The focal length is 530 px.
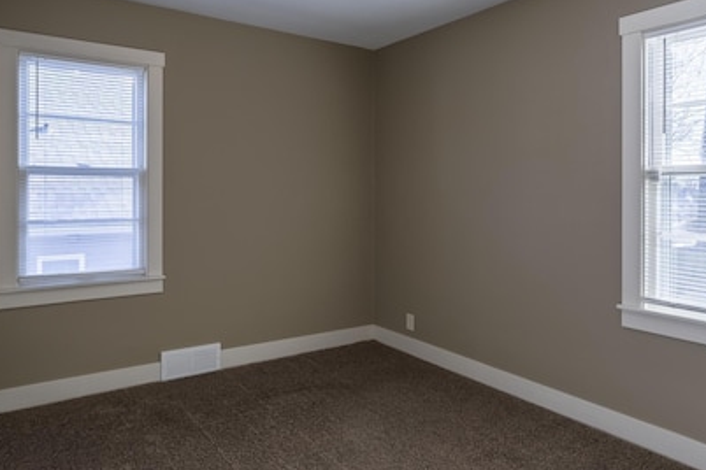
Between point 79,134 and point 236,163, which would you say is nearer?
point 79,134

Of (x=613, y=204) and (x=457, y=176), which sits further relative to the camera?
(x=457, y=176)

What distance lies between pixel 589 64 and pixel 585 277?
123cm

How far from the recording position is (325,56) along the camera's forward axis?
4.37 metres

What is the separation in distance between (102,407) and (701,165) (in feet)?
11.7

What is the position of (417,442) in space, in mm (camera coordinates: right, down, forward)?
(335, 1101, 2937)

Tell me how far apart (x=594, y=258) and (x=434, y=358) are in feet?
5.05

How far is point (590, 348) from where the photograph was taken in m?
3.17

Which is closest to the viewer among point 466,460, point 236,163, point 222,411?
point 466,460

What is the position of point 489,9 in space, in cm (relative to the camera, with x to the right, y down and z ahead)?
(93, -156, 361)

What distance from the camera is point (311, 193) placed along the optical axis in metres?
4.39

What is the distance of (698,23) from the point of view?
260 cm

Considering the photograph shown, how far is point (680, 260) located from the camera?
9.18ft

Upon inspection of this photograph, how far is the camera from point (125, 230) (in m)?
3.52

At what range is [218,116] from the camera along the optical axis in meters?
3.82

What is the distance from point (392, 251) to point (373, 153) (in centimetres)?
89

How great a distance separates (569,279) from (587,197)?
0.50 meters

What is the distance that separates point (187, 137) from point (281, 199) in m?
0.91

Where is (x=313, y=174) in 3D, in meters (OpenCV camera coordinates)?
(-0.33, -0.51, 4.38)

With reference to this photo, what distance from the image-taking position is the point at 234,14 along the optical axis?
370 cm

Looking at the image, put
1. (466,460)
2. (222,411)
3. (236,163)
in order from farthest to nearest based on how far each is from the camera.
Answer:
(236,163) → (222,411) → (466,460)

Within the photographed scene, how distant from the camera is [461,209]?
12.9ft

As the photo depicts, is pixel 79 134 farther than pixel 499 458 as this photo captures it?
Yes
